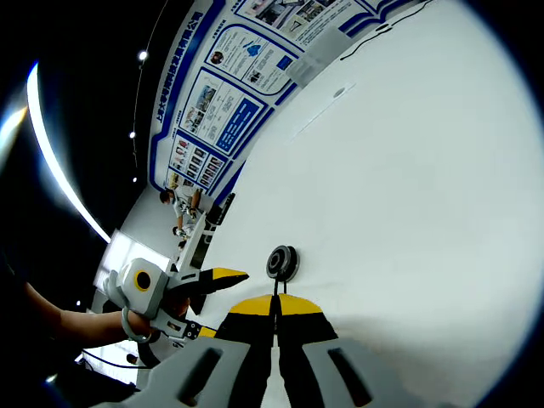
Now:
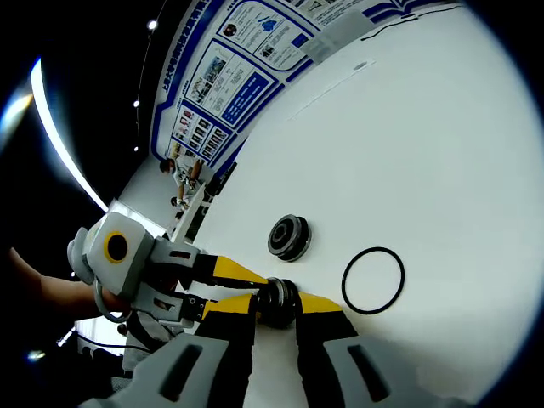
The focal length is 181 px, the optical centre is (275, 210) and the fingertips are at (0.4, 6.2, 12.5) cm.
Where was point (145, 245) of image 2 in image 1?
[163, 279]
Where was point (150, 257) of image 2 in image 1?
[167, 287]
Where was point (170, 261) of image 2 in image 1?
[182, 283]
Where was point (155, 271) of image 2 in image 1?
[170, 297]
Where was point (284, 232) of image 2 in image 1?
[277, 260]
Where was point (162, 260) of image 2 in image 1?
[176, 285]
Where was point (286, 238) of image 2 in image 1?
[279, 264]
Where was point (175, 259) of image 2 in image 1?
[186, 280]
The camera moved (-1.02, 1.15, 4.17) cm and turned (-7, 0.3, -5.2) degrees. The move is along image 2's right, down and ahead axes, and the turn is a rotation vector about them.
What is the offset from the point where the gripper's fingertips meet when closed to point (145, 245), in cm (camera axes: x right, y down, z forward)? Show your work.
Match in image 1: (163, 279)
Lens distortion: too large to triangulate
Depth ~ 14.3 cm
Right of the camera ~ -12.8 cm
Down from the camera ~ 3.4 cm
From the fingertips = (right, down, depth) - fingertips = (-12.8, 3.4, 14.3) - (0.4, 6.2, 12.5) = (-13.2, -2.8, 1.8) cm
Between the fingers? no
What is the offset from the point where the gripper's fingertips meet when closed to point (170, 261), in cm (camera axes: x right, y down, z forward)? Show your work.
Match in image 1: (182, 283)
Lens distortion: too large to triangulate
Depth ~ 14.7 cm
Right of the camera ~ -10.0 cm
Down from the camera ~ 4.9 cm
From the fingertips = (right, down, depth) - fingertips = (-10.0, 4.9, 14.7) - (0.4, 6.2, 12.5) = (-10.4, -1.3, 2.2) cm
Between the fingers? no
